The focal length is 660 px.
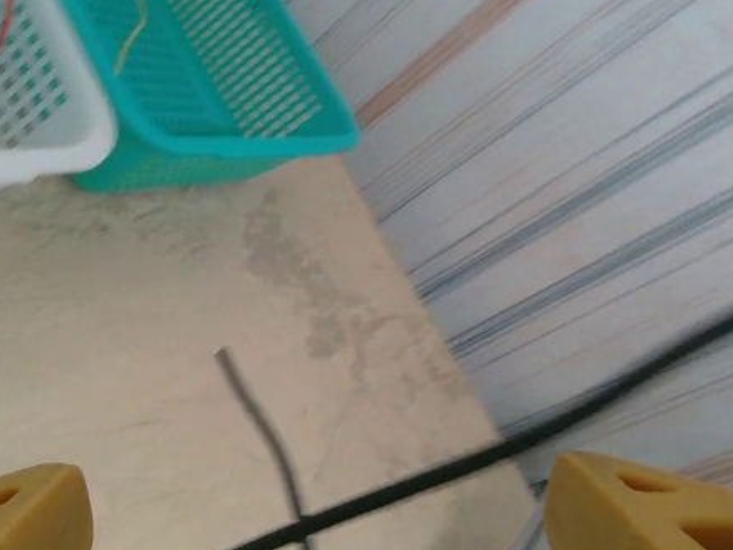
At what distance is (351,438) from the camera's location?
0.53 meters

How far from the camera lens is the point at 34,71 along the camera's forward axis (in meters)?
0.34

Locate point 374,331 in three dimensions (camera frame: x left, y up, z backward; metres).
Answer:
(-0.007, -0.053, -0.632)

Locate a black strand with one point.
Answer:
(452, 468)

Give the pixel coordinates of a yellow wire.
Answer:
(141, 0)

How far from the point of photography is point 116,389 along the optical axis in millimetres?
385

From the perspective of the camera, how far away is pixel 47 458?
0.33 metres

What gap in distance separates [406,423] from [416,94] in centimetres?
38.9

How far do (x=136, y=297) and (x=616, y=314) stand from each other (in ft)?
1.63

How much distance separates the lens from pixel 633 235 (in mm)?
686

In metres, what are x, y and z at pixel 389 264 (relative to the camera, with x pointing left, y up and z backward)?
(-0.024, 0.012, -0.722)

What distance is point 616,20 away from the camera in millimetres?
663

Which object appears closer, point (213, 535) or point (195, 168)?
point (213, 535)

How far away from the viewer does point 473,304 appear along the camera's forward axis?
0.78m

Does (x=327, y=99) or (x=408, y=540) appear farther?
(x=327, y=99)

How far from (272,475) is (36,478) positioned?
38.2 centimetres

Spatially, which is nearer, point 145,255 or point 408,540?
point 145,255

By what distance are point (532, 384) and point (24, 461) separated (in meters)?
0.57

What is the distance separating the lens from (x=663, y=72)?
0.65m
